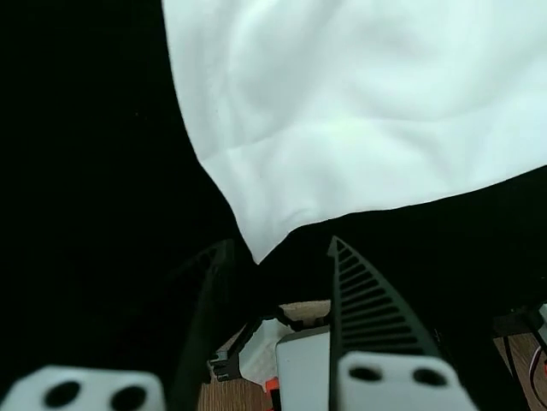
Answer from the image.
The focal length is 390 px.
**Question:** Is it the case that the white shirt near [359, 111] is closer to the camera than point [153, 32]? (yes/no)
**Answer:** No.

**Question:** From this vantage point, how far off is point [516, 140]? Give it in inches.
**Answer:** The depth of point [516, 140] is 6.4 in.

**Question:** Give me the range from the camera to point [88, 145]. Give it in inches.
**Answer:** Point [88, 145] has a depth from the camera of 6.0 in.

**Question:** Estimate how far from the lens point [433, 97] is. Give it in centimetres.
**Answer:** The distance from the camera to point [433, 97] is 15.0 cm.

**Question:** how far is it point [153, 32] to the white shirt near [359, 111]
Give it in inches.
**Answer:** The estimated distance from the white shirt near [359, 111] to point [153, 32] is 3.2 in.

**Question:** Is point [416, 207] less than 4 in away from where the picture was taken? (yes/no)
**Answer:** No.

